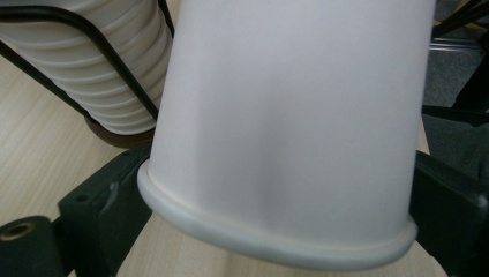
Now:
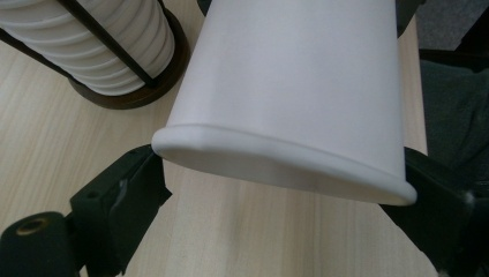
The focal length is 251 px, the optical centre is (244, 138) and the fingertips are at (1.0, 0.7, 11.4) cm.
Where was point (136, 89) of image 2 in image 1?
[148, 129]
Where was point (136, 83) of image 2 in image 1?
[149, 124]
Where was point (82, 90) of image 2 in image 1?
[96, 128]
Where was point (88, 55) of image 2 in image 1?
[108, 94]
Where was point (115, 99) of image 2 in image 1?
[127, 138]
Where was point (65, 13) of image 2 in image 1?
[97, 54]
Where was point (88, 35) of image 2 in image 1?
[114, 75]
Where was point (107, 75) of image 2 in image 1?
[123, 114]
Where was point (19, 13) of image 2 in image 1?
[57, 53]
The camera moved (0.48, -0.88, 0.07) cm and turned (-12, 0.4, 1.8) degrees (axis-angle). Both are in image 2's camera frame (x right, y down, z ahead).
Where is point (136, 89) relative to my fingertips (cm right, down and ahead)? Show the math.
Same point in image 1: (148, 129)
Lens distortion: small
With the camera's turn undone = (148, 129) rotated by (12, -0.4, -1.8) degrees = (142, 78)
Parallax in y = 78 - 89 = -11 px
Pixels from centre = 78 - 138 = -60 px
Depth = (focal length · move down - pixels from centre · move ahead) / parallax = (251 · (-0.88) - (-60) · 0.07) / (-11) = (-220.88 - (-4.2)) / (-11) = -216.68 / (-11) = 19.7 cm
Right of the camera = (x - centre x) · depth / focal length = (136 - 244) · 19.7 / 251 = -8.5 cm
Down from the camera = (y - centre y) · depth / focal length = (89 - 138) · 19.7 / 251 = -3.8 cm
From the fingertips = (right, down, depth) - fingertips = (-8.5, -3.8, 19.7) - (1.0, 0.7, 11.4) = (-9.5, -4.5, 8.3) cm
Would the fingertips close on that exact spot? no
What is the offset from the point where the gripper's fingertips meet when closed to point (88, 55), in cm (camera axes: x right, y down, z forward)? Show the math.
Same point in image 1: (108, 94)
Lens distortion: small
With the camera's turn undone = (108, 94) rotated by (12, -0.4, -1.8) degrees = (95, 41)
Parallax in y = 41 - 55 = -14 px
Pixels from centre = 41 - 138 = -97 px
Depth = (focal length · move down - pixels from centre · move ahead) / parallax = (251 · (-0.88) - (-97) · 0.07) / (-14) = (-220.88 - (-6.79)) / (-14) = -214.09 / (-14) = 15.3 cm
Right of the camera = (x - centre x) · depth / focal length = (88 - 244) · 15.3 / 251 = -9.5 cm
Down from the camera = (y - centre y) · depth / focal length = (55 - 138) · 15.3 / 251 = -5.1 cm
From the fingertips = (right, down, depth) - fingertips = (-9.5, -5.1, 15.3) - (1.0, 0.7, 11.4) = (-10.5, -5.8, 3.9) cm
Would the fingertips close on that exact spot? no
